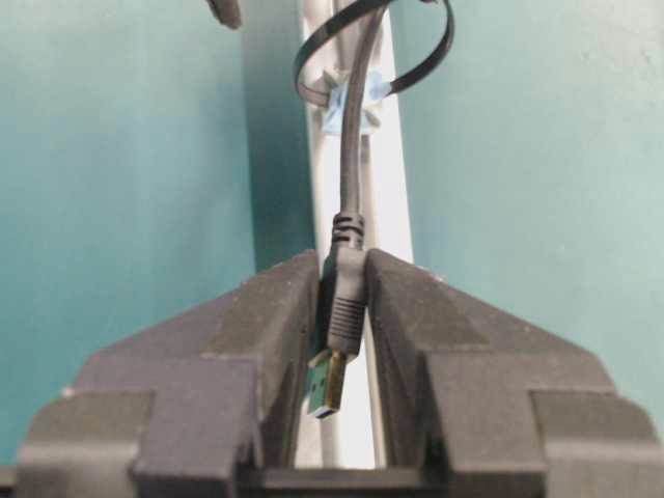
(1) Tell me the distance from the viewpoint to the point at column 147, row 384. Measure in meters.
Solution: around 0.075 m
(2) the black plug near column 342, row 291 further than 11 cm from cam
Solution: yes
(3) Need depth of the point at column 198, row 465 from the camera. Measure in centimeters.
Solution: around 6.4 cm
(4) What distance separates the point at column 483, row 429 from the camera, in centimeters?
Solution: around 6.9 cm
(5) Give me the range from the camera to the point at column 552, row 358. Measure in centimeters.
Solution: around 7.9 cm
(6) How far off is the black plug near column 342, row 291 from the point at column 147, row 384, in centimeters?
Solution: around 8.2 cm
